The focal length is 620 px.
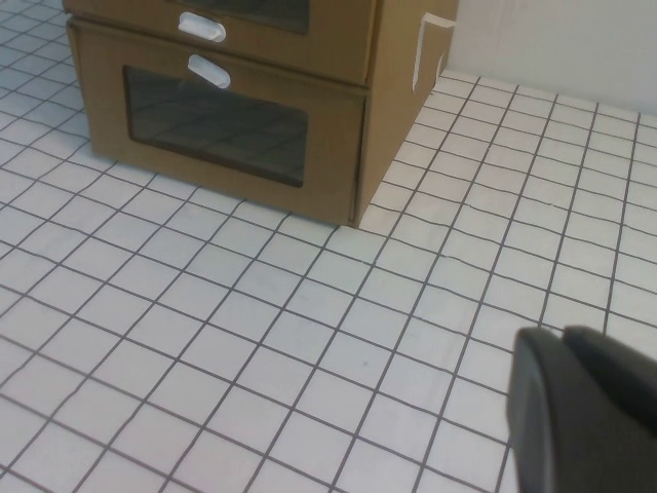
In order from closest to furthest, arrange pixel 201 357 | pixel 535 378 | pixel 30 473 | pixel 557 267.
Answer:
pixel 535 378, pixel 30 473, pixel 201 357, pixel 557 267

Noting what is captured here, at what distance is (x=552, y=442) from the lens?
2.77 inches

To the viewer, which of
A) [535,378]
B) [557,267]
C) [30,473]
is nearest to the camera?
[535,378]

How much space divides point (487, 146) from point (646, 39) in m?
0.222

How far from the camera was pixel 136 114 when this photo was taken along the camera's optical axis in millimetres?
585

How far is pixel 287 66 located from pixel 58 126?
0.324m

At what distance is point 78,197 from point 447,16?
1.430 feet

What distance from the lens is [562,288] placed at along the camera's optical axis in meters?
0.531

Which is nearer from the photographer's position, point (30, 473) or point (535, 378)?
point (535, 378)

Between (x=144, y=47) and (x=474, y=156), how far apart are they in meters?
0.351

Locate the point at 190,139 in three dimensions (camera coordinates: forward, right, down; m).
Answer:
(0.581, -0.121, -0.107)

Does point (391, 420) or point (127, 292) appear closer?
point (391, 420)

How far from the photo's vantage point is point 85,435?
16.38 inches

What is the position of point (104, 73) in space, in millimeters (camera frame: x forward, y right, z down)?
(561, -194, -162)

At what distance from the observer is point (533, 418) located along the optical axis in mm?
82

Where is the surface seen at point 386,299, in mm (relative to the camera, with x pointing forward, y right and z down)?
(514, 55, 38)

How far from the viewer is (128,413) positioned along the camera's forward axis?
0.429 metres

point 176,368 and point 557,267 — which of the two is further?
point 557,267

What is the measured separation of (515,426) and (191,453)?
1.105 feet

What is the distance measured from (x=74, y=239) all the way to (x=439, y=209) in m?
0.338

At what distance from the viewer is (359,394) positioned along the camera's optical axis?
44.6 cm

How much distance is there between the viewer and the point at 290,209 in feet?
1.902

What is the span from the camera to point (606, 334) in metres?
0.496
